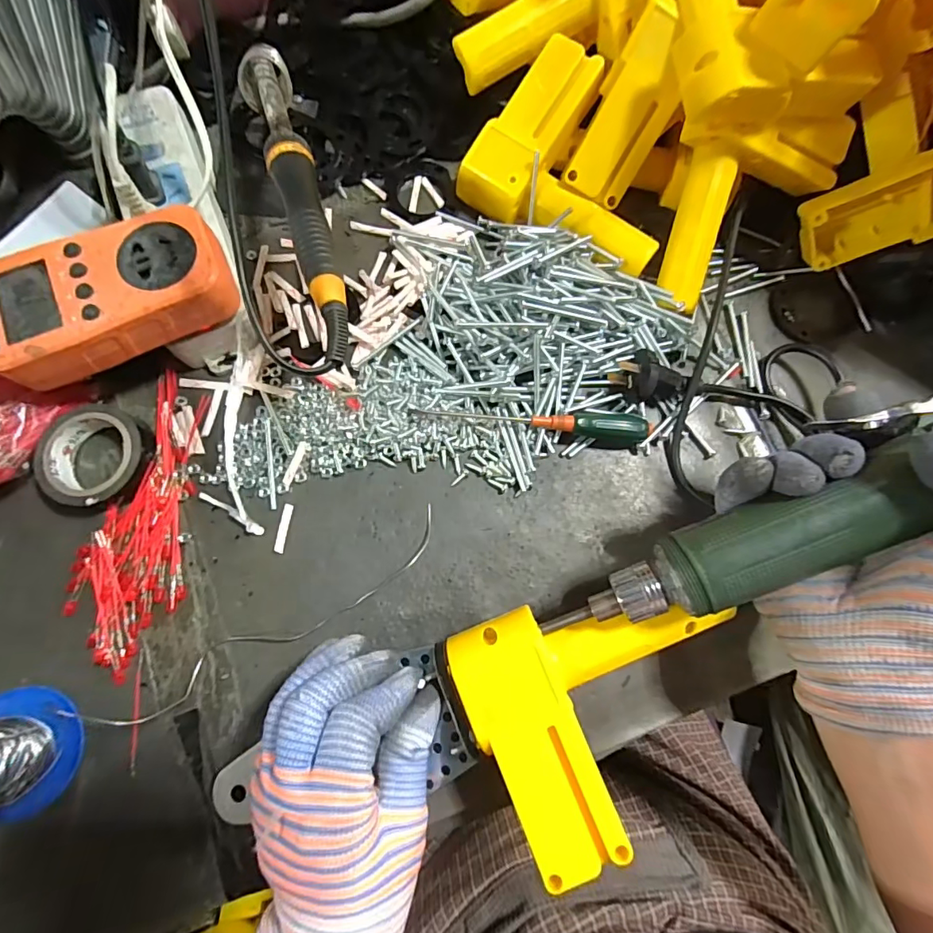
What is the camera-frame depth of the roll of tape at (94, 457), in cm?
29.0
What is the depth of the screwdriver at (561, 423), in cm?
30.4
